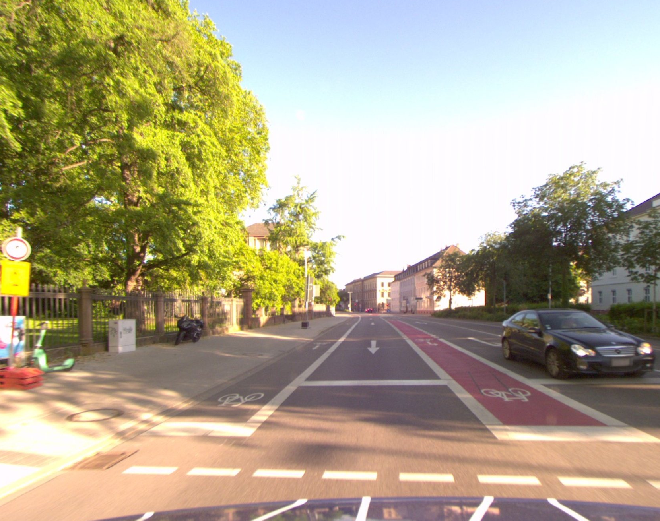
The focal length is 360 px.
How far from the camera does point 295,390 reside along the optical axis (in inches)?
293

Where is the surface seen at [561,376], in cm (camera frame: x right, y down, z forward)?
(451, 223, 636)

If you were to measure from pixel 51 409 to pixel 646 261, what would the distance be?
22.0 m

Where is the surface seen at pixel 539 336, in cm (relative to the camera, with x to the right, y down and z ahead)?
(466, 165, 744)

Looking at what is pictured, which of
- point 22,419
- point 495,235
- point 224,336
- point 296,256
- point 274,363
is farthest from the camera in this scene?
point 296,256

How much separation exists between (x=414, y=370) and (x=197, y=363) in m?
6.49

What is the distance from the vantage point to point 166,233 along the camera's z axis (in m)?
14.1

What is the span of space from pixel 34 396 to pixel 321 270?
47619 millimetres

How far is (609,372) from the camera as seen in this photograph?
5857 mm

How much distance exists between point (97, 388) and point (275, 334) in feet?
47.4

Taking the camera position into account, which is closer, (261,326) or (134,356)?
(134,356)

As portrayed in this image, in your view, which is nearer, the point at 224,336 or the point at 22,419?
the point at 22,419

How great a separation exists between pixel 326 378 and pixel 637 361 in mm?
6443

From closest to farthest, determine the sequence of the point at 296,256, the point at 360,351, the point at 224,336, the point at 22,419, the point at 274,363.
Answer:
1. the point at 22,419
2. the point at 274,363
3. the point at 360,351
4. the point at 224,336
5. the point at 296,256

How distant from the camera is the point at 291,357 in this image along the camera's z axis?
1287 centimetres

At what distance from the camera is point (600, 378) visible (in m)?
5.90

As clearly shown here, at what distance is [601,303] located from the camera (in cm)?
5021

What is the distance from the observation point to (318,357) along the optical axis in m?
12.5

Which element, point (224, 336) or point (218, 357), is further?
point (224, 336)

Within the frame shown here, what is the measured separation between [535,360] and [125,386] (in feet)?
29.7

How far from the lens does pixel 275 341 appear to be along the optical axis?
59.4 ft

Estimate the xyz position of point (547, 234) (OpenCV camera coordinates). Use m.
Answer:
(14.31, -1.74, 22.92)

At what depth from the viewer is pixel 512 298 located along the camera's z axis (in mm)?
48371
